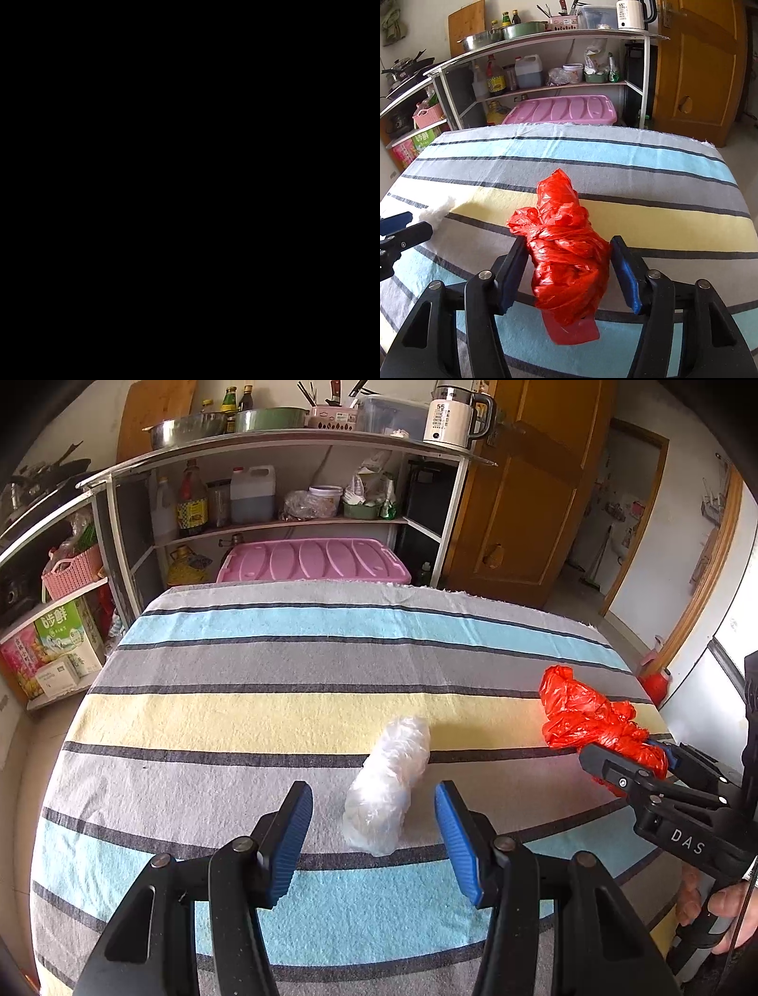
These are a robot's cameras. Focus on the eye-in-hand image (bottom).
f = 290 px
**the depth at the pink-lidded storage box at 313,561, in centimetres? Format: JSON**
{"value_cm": 75.1}

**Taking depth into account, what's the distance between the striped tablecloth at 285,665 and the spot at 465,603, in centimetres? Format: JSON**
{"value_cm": 19.9}

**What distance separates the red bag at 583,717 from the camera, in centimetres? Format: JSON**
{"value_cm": 15.6}

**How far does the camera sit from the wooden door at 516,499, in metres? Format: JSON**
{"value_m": 0.856}

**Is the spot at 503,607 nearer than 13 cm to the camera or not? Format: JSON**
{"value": false}

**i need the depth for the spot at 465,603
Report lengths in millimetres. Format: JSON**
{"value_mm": 281}

